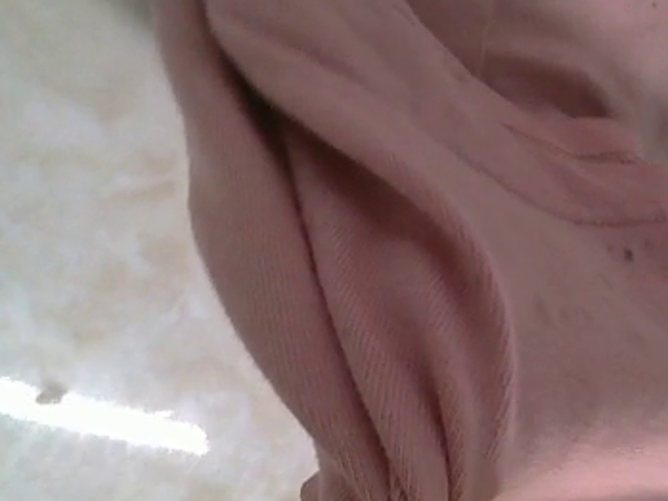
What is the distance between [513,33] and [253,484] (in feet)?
0.571

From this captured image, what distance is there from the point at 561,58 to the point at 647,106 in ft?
0.199

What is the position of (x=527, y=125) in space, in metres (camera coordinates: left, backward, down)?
(-0.061, -0.236, -0.040)

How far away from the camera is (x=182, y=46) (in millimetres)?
162

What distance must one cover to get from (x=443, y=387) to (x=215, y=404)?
16.4 cm

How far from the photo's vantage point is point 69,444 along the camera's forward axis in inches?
8.56

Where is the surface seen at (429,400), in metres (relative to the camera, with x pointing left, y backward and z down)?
(-0.011, -0.086, 0.017)

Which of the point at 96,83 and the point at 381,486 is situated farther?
the point at 96,83

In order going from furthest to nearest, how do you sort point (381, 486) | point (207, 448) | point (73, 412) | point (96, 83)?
point (207, 448) > point (73, 412) > point (96, 83) > point (381, 486)

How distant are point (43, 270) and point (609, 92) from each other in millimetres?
198

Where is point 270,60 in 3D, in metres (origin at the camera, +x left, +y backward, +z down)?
(0.011, -0.139, -0.034)

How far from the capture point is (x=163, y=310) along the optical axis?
21.8 centimetres

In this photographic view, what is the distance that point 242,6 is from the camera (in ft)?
0.509

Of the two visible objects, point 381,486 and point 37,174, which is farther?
point 37,174

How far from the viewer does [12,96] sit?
0.590 ft

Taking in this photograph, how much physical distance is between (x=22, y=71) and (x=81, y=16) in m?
0.018

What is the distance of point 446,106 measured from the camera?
0.653 ft

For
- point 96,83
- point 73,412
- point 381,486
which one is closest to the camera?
point 381,486

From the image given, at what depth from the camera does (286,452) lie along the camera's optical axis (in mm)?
261

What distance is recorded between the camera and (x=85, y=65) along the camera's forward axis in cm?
18.6

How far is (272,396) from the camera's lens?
25.0cm

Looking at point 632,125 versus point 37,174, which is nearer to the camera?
point 37,174

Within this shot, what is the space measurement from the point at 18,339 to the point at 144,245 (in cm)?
3.9
